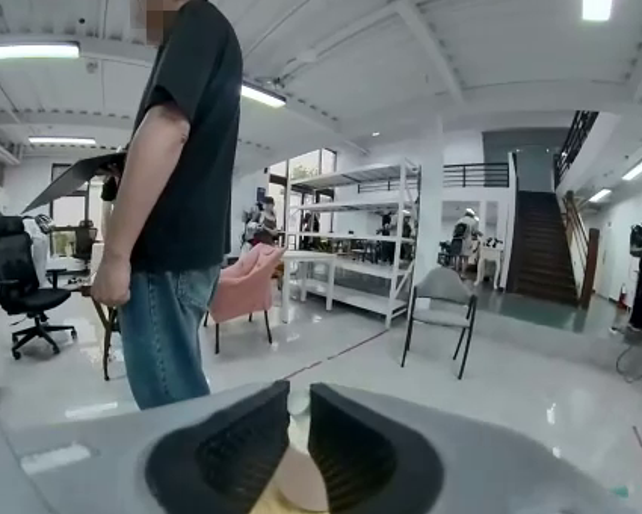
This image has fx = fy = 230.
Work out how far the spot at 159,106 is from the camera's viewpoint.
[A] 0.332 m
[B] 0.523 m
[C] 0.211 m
[A]
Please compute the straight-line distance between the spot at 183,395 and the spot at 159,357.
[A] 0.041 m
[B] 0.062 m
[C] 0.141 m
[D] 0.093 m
[C]
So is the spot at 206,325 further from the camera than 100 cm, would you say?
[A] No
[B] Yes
[B]
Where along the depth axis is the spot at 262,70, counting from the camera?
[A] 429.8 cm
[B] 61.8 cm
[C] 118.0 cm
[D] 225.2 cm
[D]
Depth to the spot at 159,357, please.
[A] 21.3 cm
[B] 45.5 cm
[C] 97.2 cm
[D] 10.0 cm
[B]
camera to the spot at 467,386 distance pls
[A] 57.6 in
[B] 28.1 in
[A]
